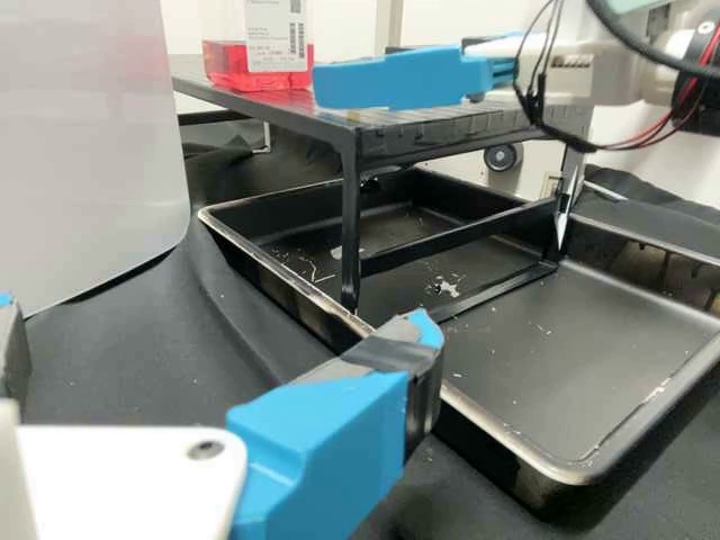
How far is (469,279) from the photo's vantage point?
0.46 m

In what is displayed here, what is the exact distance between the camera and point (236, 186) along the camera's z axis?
706mm

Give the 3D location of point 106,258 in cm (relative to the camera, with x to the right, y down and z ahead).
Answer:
(-20.3, -1.1, 41.0)

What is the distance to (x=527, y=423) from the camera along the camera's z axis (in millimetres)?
296

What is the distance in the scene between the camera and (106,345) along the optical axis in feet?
1.13

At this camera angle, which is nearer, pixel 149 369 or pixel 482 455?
pixel 482 455

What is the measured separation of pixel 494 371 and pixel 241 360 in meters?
0.17

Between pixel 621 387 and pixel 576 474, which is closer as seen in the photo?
pixel 576 474

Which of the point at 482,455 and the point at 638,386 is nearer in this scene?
the point at 482,455

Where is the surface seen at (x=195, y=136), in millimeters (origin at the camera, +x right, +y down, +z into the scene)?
(-277, -231, 866)

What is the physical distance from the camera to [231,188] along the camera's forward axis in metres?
0.69

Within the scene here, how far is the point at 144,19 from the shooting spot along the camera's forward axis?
1.265 feet

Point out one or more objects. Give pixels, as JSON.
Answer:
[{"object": "black tray", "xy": [631, 451]}]

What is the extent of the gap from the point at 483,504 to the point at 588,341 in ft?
0.59

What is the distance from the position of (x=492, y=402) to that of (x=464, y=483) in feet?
0.24

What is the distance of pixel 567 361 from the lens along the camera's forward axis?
0.35 m

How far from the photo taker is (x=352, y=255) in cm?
30.5

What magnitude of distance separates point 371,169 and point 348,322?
9.3 centimetres
